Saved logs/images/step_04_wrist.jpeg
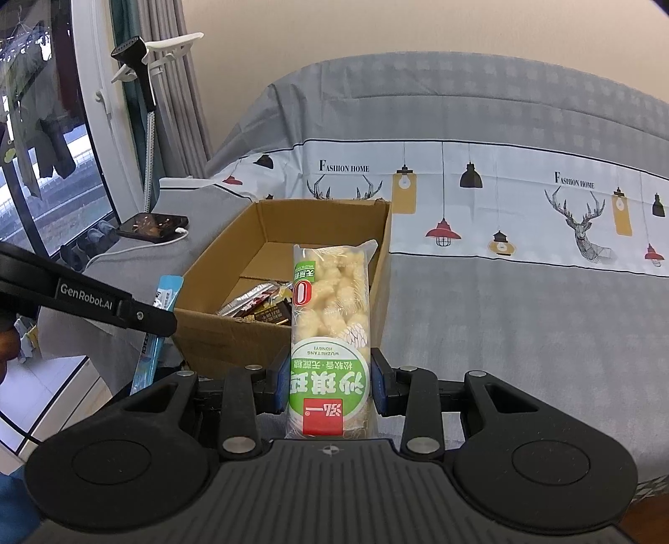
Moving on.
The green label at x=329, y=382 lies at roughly 11.3 cm from the camera.
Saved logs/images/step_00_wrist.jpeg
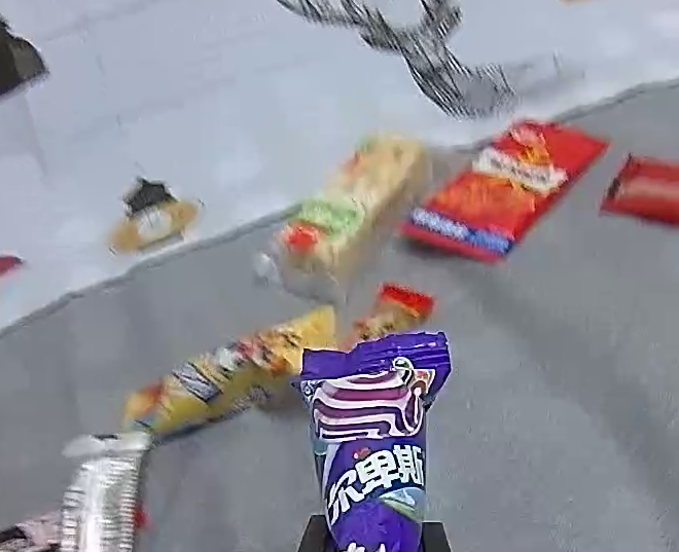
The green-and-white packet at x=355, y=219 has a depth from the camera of 41.6 cm.
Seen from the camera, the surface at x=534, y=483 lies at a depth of 28.6 cm.
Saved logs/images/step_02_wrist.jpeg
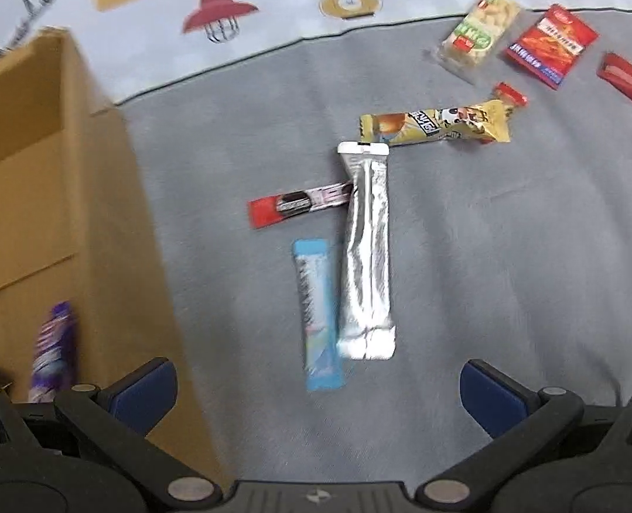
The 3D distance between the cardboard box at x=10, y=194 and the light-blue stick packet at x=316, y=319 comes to 29.7 cm.
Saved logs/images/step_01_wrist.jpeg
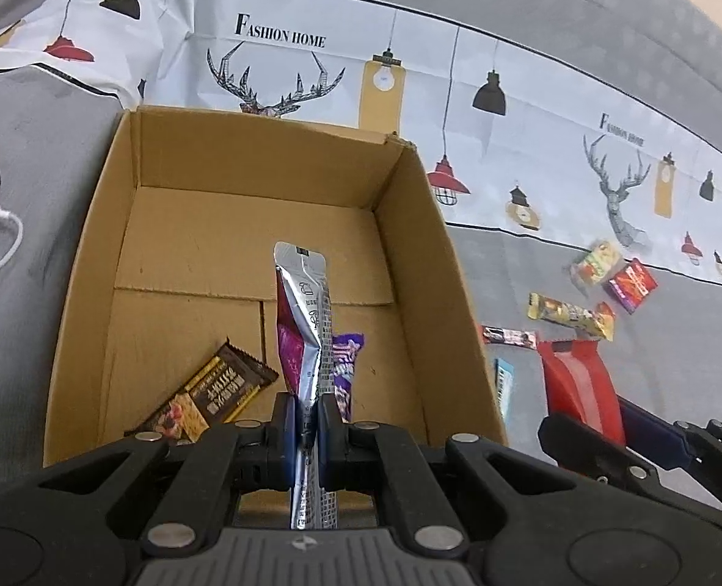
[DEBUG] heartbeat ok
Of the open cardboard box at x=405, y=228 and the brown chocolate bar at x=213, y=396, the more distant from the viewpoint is the open cardboard box.
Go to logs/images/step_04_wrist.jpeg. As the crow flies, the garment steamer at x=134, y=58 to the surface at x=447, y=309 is 103.3 cm.
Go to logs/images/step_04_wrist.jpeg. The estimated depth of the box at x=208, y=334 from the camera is 37.0 cm.
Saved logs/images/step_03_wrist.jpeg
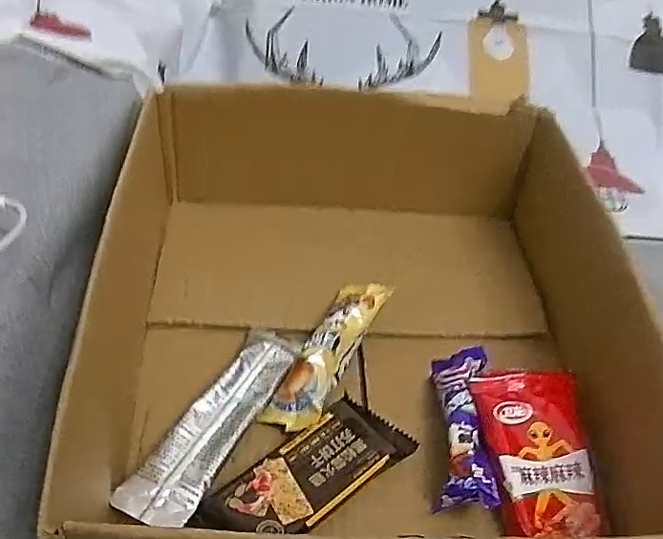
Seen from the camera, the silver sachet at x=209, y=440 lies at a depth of 36.2 cm.
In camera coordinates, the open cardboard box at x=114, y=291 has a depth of 36.0 cm.
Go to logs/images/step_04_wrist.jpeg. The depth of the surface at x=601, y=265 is 51.6 cm.
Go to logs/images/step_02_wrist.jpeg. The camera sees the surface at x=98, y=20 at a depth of 38.9 cm.
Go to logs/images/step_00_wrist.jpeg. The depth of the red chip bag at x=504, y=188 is 43.5 cm.
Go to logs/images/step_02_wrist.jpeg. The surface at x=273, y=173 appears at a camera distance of 34.7 cm.
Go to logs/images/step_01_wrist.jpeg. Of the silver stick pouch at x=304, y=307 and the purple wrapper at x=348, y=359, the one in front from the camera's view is the silver stick pouch.
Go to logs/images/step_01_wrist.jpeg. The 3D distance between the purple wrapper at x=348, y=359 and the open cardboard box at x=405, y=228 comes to 15.0 cm.
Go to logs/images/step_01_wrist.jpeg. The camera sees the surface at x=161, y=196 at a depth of 43.2 cm.
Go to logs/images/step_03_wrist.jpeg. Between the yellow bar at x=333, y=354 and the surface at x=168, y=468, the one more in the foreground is the surface at x=168, y=468.
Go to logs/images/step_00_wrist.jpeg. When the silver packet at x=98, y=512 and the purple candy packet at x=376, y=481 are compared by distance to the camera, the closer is the purple candy packet.
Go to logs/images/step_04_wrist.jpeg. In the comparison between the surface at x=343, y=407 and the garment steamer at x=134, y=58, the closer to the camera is the surface at x=343, y=407.
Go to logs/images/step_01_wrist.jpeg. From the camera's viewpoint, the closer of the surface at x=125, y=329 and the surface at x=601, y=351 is the surface at x=125, y=329.
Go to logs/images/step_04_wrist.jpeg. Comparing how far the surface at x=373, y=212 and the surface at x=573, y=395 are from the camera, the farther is the surface at x=373, y=212.
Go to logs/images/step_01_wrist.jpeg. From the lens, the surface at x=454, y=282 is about 36.2 cm away.
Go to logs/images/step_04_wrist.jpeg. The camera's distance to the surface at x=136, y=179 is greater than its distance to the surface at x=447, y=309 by 52.2 cm.
